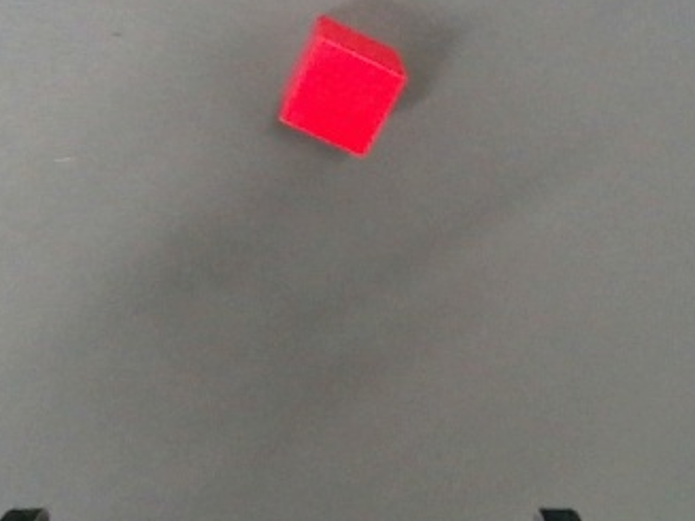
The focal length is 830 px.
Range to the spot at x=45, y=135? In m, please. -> 0.341 meters
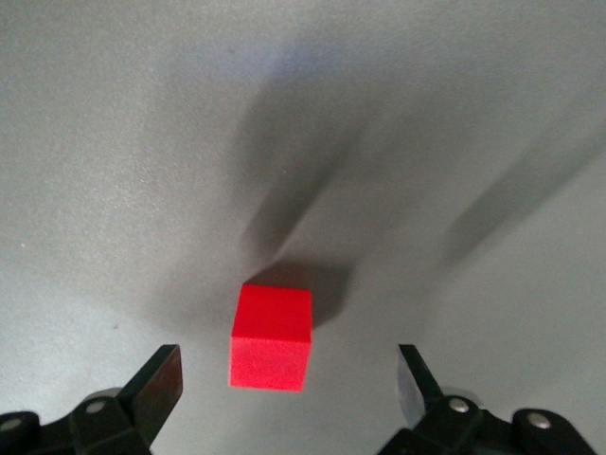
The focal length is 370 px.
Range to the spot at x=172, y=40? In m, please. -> 0.125 meters
